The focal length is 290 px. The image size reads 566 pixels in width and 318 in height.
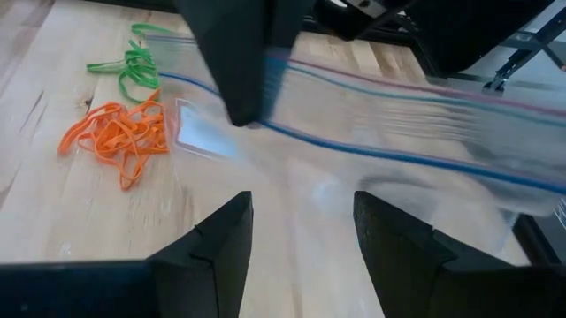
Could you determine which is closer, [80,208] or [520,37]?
[80,208]

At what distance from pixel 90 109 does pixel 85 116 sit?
0.034 feet

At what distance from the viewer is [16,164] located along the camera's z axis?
0.925 feet

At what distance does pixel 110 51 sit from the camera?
39.2 cm

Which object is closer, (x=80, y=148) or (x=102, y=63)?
(x=80, y=148)

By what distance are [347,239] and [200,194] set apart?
0.552 feet

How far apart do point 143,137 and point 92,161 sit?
0.182 ft

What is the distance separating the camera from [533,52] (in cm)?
160.7

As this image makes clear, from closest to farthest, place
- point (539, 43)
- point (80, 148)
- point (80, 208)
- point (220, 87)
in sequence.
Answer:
point (220, 87) → point (80, 208) → point (80, 148) → point (539, 43)

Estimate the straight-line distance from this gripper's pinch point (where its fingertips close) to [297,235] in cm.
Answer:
21.0

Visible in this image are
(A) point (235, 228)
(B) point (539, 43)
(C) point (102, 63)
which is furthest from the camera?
(B) point (539, 43)

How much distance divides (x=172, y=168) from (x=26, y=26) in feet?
0.967

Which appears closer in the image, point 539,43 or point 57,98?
point 57,98

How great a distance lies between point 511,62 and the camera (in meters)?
1.697

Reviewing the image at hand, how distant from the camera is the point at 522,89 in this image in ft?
6.496

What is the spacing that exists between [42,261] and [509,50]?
2.313 metres

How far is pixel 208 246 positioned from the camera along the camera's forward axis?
0.065 metres

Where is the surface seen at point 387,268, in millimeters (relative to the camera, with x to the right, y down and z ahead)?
(30, 32, 82)

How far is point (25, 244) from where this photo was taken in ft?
0.812

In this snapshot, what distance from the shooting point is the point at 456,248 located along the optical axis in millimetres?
67

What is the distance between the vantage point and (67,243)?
0.837 feet

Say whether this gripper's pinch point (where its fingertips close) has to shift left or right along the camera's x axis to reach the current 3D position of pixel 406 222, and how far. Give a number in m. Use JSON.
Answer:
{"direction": "right", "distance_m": 0.024}

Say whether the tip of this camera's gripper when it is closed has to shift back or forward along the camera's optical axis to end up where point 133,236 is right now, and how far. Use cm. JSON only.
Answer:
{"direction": "forward", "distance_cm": 16.2}

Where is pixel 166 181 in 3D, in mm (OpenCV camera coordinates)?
(-125, 26, 309)

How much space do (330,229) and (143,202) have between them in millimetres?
199

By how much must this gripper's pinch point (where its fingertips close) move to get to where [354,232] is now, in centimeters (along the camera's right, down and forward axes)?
(7.0, 6.7, 21.8)

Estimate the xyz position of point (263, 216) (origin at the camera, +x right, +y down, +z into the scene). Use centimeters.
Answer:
(-2.2, 6.4, 31.1)
